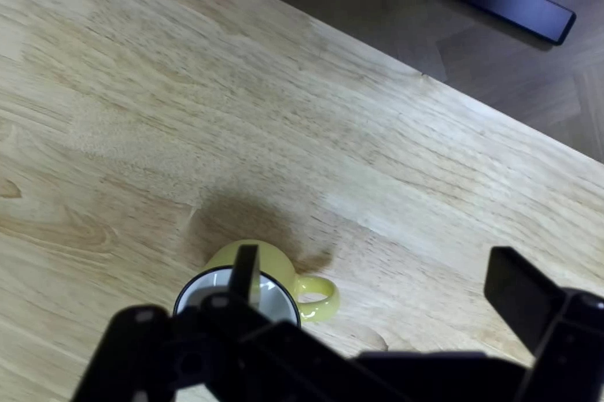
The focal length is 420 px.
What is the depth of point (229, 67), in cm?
35.5
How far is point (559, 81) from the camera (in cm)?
101.4
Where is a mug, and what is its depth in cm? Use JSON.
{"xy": [282, 285], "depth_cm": 31.7}
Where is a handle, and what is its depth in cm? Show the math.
Position in the image: (318, 311)
Endpoints: (318, 276), (318, 320)
Size in the image = 320 − 276 = 44 px
Actual size ≈ 3.8 cm
Distance = focal length × actual size ÷ size in the image = 420 × 3.8 ÷ 44 = 36.3 cm
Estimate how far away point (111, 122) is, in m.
0.370
